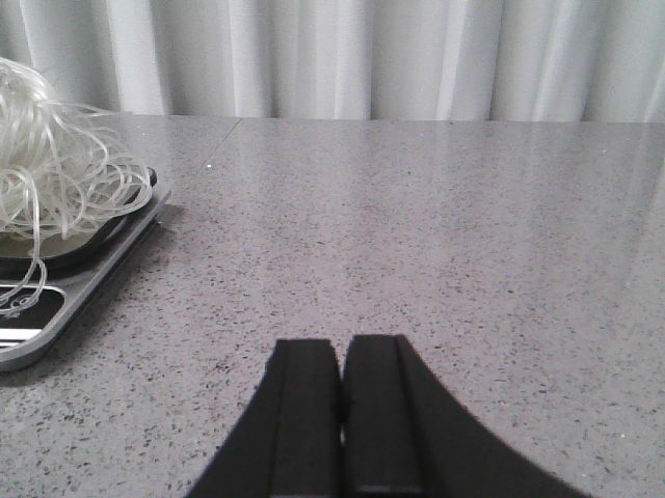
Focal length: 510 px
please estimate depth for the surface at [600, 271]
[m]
0.33 m.
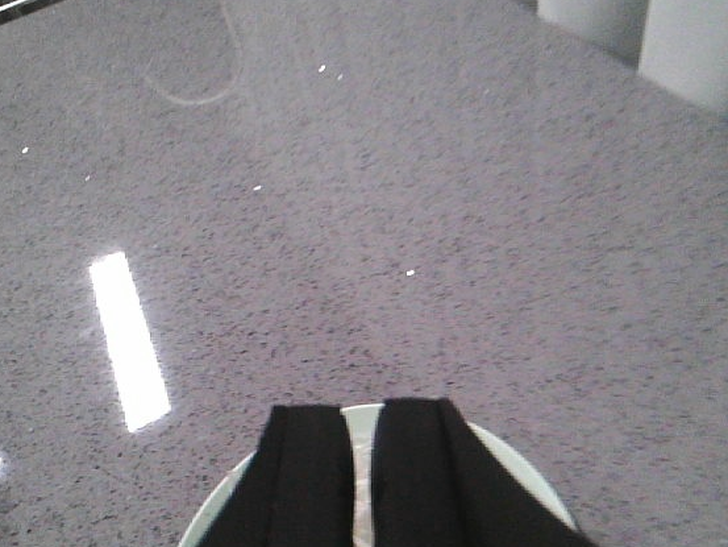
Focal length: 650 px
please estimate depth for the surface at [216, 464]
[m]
0.34 m.
